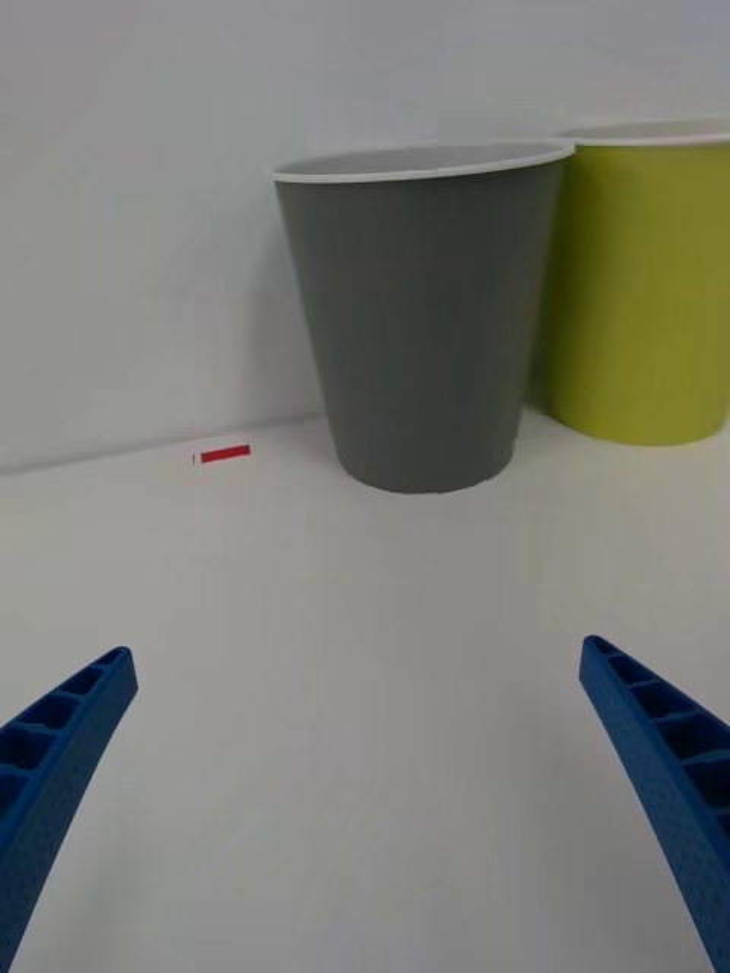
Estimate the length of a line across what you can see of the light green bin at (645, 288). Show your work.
Real size ≈ 28.5 cm
Edges: (628, 125), (628, 444)
Size in pixels = 444 − 125 = 319 px
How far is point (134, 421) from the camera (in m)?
0.553
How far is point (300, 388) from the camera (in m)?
0.577
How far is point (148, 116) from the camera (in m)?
0.439
